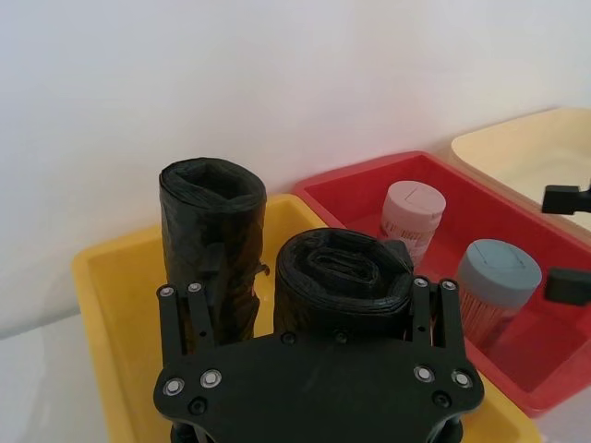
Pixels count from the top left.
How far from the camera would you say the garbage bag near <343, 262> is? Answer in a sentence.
The garbage bag near <343, 262> sits 6 in from the camera.
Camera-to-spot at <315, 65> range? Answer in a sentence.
The range from the camera to the spot at <315, 65> is 11 in.
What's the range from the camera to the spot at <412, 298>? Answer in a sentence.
The scene depth at the spot at <412, 298> is 6 in.
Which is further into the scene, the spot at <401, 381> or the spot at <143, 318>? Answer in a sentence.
Given the spot at <401, 381> and the spot at <143, 318>, the farther one from the lens is the spot at <143, 318>.
